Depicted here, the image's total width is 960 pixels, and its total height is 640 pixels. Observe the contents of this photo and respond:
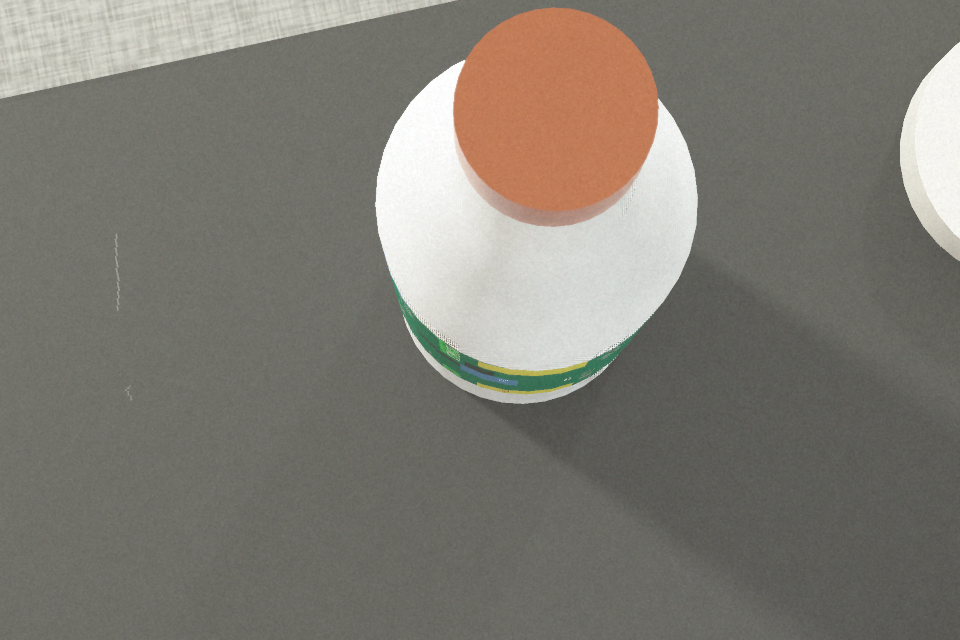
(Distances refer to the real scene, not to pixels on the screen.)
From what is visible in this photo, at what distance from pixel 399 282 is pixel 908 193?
7.36 inches

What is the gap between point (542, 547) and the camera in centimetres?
55.4

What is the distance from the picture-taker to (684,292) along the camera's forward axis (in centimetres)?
56.0

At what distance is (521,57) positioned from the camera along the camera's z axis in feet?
1.086

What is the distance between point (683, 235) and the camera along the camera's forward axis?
416mm

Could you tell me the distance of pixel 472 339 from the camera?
41.7 cm

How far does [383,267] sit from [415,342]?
0.024 metres

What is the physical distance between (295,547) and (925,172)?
0.177 m

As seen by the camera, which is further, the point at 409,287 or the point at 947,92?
the point at 947,92

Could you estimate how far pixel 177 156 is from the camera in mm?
563

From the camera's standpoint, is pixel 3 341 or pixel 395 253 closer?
pixel 395 253

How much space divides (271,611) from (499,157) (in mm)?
248

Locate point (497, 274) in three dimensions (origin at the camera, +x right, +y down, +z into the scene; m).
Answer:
(0.003, -0.008, 0.390)

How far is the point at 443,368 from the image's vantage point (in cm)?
52.6

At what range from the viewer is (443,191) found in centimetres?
38.7

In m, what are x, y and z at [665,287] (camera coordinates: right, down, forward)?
(0.034, -0.006, 0.418)

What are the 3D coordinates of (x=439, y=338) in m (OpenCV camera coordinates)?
(-0.008, 0.004, 0.443)

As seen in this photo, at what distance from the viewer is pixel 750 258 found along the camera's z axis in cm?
56.1

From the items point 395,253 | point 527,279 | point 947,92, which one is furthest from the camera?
point 947,92

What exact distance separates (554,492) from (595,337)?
0.146 m

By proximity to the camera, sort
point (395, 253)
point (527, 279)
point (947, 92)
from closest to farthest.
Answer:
point (527, 279) < point (395, 253) < point (947, 92)

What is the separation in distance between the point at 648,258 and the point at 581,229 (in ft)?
0.157

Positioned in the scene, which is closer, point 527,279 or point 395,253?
point 527,279
